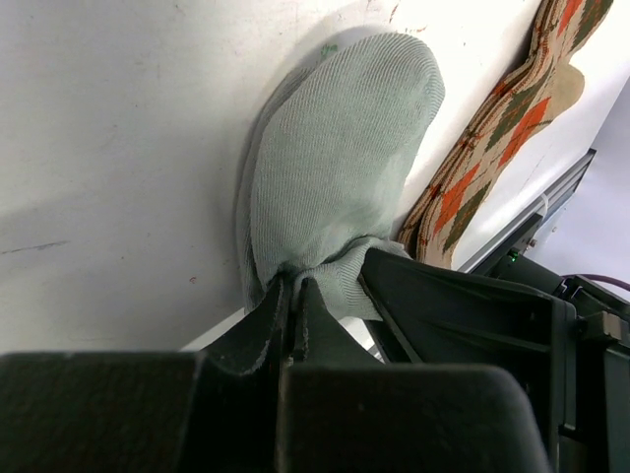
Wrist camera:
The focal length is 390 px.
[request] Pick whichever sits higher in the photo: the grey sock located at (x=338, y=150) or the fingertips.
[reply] The grey sock located at (x=338, y=150).
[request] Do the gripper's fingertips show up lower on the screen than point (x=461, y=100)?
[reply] Yes.
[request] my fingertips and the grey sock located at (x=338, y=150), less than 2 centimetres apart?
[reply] No.
